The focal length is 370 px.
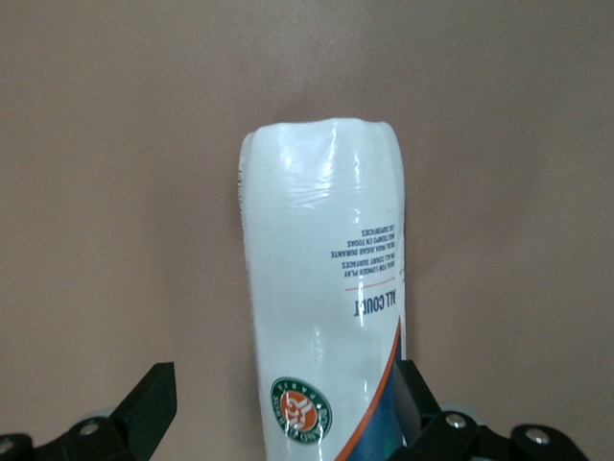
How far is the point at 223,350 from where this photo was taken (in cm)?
23.9

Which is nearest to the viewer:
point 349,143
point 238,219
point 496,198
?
point 349,143

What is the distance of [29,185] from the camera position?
0.774 ft

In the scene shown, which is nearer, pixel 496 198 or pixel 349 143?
pixel 349 143

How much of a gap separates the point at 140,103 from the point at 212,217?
0.079 metres

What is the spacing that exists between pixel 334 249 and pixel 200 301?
11.9 cm

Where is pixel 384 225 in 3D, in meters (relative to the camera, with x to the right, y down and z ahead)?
(0.032, -0.003, 0.160)

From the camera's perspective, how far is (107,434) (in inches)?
3.95

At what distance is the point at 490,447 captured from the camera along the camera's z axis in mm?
100

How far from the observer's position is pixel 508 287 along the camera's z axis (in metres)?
0.209

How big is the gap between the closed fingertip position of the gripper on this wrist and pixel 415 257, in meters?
0.098

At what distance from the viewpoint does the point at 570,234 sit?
0.653 feet

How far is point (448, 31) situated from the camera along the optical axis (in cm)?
19.1

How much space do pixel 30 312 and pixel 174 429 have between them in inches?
5.04

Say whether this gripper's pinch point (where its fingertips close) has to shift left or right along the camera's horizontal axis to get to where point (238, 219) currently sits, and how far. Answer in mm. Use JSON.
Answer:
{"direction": "left", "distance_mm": 31}

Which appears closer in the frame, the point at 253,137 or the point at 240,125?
the point at 253,137

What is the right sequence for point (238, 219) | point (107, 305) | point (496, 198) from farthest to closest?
1. point (107, 305)
2. point (238, 219)
3. point (496, 198)

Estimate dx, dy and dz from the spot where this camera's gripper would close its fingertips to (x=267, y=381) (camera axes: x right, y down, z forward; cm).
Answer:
(-0.8, 0.8, 0.3)

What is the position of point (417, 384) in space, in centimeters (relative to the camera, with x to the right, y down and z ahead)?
(3.7, 5.3, 12.7)

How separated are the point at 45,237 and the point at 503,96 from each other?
0.288 metres

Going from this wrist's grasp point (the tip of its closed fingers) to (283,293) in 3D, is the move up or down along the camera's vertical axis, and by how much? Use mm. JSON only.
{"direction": "up", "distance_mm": 34}

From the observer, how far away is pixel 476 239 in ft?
0.676

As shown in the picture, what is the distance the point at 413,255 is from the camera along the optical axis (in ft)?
0.697

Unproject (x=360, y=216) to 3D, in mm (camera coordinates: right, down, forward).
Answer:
(21, -6, 154)

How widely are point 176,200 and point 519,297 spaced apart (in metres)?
0.208

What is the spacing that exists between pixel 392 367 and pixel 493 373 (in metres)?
0.096

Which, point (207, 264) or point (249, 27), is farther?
point (207, 264)
